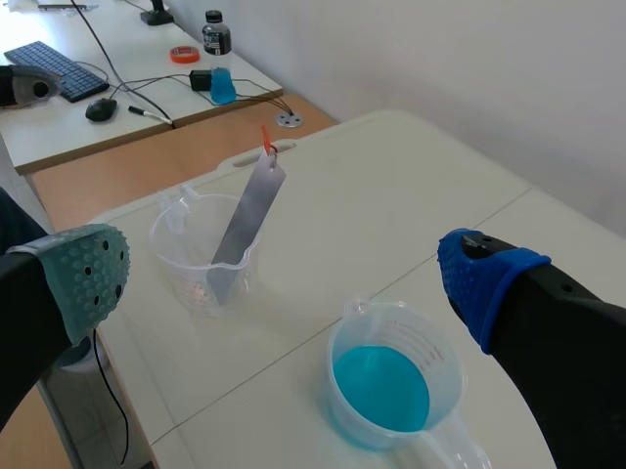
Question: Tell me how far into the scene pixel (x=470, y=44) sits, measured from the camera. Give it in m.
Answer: 0.653

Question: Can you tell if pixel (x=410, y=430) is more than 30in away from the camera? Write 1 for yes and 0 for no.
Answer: 0

